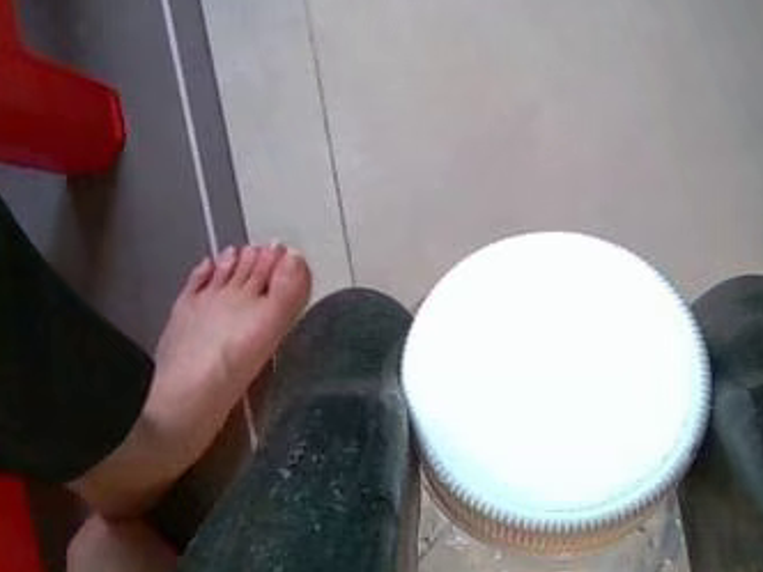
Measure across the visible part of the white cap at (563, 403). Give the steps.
True size ≈ 2.9 cm
Opposite edges: (518, 238), (601, 540)
Size in pixels = √((601 - 518)² + (540 - 238)²) = 313 px
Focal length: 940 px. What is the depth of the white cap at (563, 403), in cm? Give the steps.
Distance from the camera = focal length × true size / size in pixels = 940 × 2.9 / 313 = 8.7 cm
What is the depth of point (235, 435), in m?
0.72
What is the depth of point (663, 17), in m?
0.66
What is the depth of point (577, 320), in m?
0.09
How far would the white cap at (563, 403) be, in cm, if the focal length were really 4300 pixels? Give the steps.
Distance from the camera = focal length × true size / size in pixels = 4300 × 2.9 / 313 = 39.8 cm
